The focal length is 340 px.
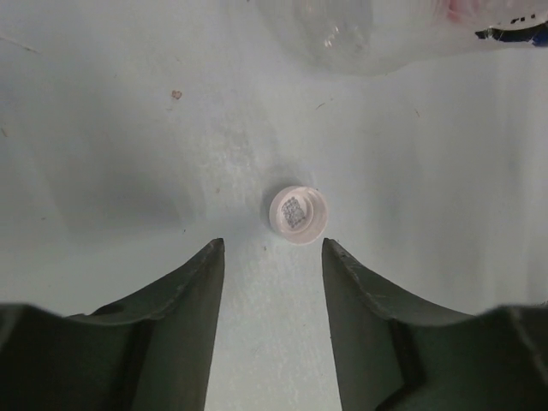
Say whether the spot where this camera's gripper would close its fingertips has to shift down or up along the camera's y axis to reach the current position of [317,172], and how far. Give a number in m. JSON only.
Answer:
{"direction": "up", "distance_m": 0.037}

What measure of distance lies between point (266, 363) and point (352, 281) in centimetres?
11.8

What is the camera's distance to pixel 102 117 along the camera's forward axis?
0.444ft

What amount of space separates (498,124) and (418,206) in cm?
9.3

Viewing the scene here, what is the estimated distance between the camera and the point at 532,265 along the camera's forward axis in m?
0.294

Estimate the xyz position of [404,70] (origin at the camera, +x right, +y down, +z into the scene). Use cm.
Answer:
(7.5, -8.1, 19.6)

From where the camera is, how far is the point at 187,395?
8.7 centimetres

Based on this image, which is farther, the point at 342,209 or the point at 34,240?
the point at 342,209

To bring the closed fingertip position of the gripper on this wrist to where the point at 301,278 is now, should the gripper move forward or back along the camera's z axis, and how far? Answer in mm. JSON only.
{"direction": "forward", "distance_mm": 41}

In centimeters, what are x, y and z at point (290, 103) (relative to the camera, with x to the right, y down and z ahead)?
(0.7, -5.3, 16.9)

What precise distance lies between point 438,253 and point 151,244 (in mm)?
193

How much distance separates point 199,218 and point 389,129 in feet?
0.400

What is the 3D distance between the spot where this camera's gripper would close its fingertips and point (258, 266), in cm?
3.2

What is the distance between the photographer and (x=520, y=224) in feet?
0.901

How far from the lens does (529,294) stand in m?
0.301

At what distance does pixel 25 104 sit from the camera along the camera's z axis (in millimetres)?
124

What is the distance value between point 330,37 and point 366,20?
26 millimetres

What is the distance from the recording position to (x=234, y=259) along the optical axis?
0.171 metres

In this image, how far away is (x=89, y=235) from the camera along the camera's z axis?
0.141 meters

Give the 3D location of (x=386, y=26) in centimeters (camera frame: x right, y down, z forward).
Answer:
(6.1, -10.1, 18.5)

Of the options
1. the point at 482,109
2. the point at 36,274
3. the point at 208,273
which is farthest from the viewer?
the point at 482,109

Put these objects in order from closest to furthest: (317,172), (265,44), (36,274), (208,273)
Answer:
(208,273) < (36,274) < (265,44) < (317,172)

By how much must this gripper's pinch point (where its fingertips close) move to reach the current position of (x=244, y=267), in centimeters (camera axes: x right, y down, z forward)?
(-1.5, 1.3, 2.5)

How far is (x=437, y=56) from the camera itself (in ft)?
0.671

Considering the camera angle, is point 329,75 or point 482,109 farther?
point 482,109

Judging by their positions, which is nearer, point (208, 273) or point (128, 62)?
point (208, 273)

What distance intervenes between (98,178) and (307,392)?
0.173 m
